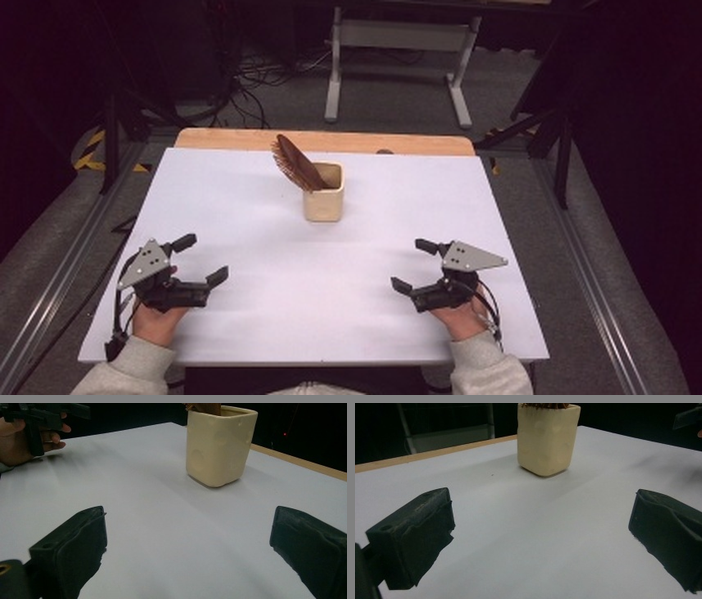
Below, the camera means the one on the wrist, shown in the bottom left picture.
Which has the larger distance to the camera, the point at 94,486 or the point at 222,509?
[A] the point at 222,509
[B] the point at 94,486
B
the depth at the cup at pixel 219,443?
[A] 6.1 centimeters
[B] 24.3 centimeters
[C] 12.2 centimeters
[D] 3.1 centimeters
B
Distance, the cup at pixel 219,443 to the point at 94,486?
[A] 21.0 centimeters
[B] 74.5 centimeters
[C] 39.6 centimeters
A
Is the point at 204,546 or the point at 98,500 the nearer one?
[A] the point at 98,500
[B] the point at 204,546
B
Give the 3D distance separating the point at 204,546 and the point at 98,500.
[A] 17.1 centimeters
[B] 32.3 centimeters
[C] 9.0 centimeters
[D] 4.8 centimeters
A
